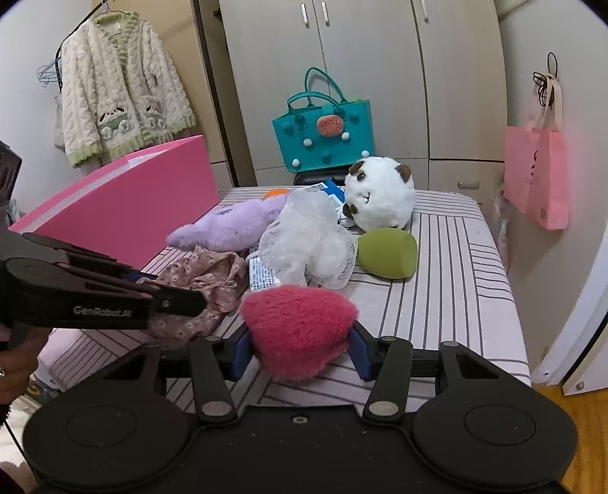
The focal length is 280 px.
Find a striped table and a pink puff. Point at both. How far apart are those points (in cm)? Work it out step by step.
Striped table: pixel (448, 274), depth ≈ 20.8 cm
Pink puff: pixel (298, 327), depth ≈ 13.3 cm
Gap across the image ≈ 12.4 cm
Depth gap = 20.8 - 13.3 = 7.5 cm
Distance = sqrt(gap across the image^2 + depth gap^2) = sqrt(12.4^2 + 7.5^2) = 14.5 cm
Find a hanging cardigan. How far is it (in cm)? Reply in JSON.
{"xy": [122, 99], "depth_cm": 73.9}
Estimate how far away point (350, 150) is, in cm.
81.4
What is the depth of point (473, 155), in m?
0.868
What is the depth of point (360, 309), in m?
0.194
